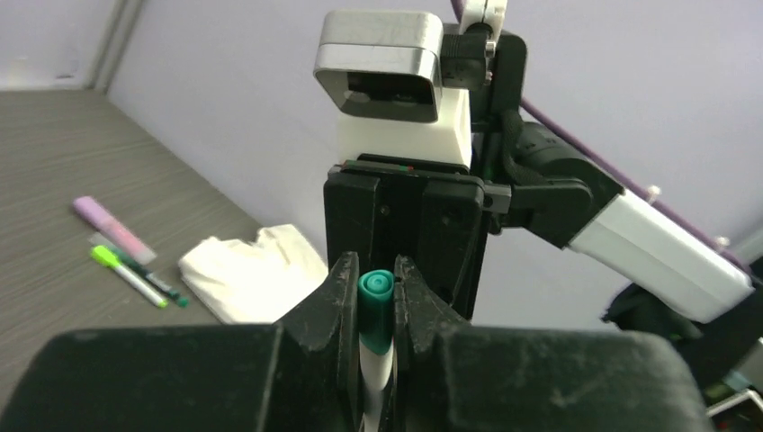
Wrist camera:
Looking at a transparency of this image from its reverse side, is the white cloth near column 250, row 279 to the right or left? right
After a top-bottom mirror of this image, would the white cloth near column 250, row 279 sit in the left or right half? left
